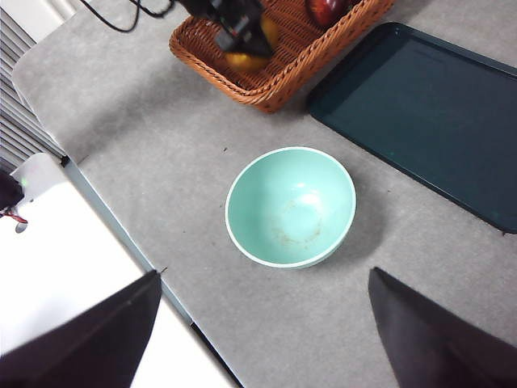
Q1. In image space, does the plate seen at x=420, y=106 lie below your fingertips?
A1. no

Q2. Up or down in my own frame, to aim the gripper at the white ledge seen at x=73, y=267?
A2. down

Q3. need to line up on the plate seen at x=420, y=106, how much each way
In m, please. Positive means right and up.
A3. (+0.17, +0.02)

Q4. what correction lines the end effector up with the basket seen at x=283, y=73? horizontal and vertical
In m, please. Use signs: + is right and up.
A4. (+0.02, +0.05)

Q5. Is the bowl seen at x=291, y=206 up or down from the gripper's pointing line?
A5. down

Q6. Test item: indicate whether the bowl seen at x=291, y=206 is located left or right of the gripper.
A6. right

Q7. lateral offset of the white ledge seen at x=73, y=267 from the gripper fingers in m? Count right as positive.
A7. -0.22

